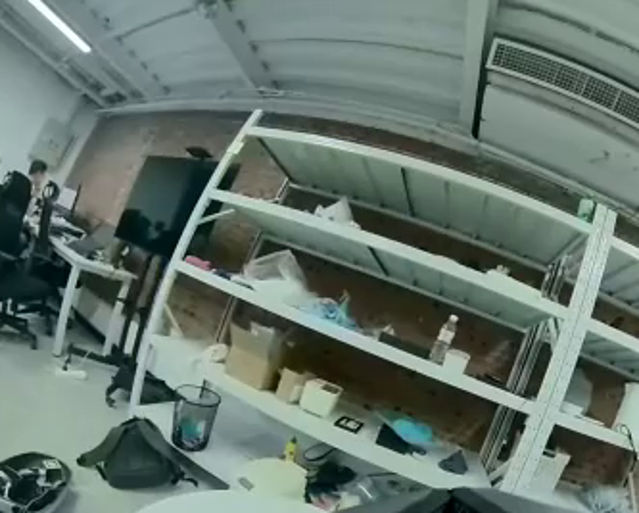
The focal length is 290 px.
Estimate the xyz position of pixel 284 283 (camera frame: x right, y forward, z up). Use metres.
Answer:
(-0.166, 1.465, -0.125)

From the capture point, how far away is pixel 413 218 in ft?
5.93

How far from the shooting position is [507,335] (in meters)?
1.37

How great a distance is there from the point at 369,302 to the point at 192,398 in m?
1.11

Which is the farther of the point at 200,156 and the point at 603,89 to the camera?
the point at 200,156

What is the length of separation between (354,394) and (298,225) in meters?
1.01

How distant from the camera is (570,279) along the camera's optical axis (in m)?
1.28

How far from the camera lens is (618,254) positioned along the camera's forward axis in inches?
33.50

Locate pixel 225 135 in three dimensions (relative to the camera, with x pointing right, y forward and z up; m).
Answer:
(-0.910, 2.913, 1.133)

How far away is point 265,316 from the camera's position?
2018mm

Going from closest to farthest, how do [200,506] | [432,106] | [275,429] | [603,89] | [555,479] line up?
[200,506] → [555,479] → [603,89] → [275,429] → [432,106]

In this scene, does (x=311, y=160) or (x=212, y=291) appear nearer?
(x=311, y=160)

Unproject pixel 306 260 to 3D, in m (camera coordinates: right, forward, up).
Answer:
(-0.089, 2.040, -0.025)

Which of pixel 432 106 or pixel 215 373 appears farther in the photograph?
pixel 432 106

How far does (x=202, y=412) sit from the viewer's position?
1.29 meters

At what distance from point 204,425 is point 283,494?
0.63 metres

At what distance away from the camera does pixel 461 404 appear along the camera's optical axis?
4.419 feet

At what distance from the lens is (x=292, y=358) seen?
4.644 ft

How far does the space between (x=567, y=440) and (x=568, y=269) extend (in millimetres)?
1073

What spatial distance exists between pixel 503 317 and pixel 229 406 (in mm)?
1813

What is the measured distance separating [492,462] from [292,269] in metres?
1.49

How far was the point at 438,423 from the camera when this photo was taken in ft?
4.47

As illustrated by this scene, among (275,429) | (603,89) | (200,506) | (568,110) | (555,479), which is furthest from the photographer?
(275,429)
